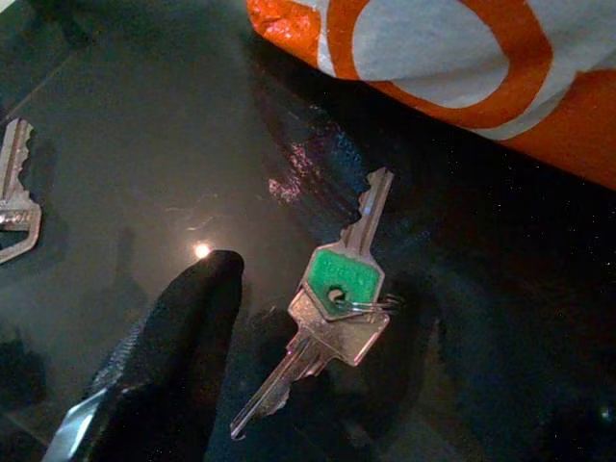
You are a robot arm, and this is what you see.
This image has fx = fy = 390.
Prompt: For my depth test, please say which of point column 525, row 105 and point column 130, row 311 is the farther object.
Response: point column 130, row 311

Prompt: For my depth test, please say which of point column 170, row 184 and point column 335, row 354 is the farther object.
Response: point column 170, row 184

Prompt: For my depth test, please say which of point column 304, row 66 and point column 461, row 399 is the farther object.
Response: point column 304, row 66

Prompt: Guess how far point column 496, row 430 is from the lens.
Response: 8.6 centimeters

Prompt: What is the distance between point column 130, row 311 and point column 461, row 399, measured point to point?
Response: 10.0 centimeters

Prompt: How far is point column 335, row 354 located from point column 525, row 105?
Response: 8.0 centimeters

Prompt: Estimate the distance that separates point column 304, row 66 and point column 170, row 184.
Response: 6.7 centimeters

